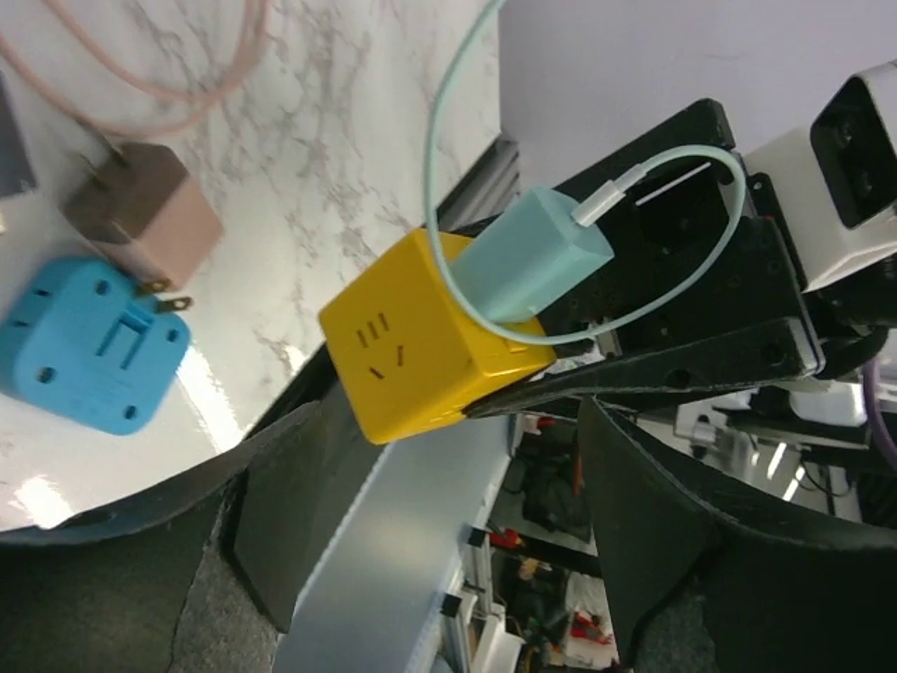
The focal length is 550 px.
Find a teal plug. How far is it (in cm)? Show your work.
Pixel: (534, 253)
Endpoints: (471, 303), (579, 217)
Apparent size = √((579 − 471)² + (303 − 217)²) = 138 px
Actual size ≈ 4.6 cm
Depth = focal length × actual size ÷ apparent size = 550 × 4.6 ÷ 138 = 18.3 cm
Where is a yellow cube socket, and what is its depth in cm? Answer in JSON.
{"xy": [412, 361], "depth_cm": 19.0}
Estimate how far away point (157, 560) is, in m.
0.065
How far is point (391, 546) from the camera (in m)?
0.555
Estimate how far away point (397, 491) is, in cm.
54.5
